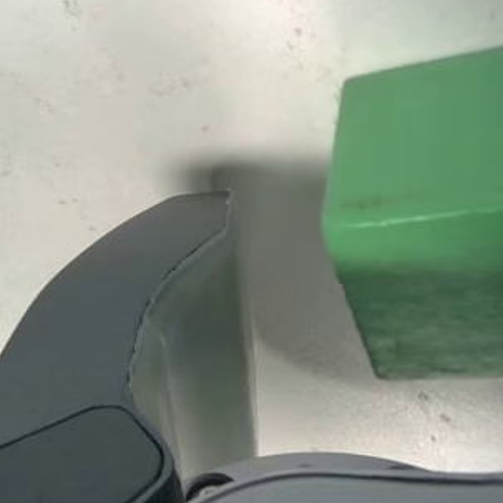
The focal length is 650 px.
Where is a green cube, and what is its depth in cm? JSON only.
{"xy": [480, 206], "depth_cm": 8.3}
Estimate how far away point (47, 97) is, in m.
0.14
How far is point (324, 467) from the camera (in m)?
0.06
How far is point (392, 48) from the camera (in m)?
0.11
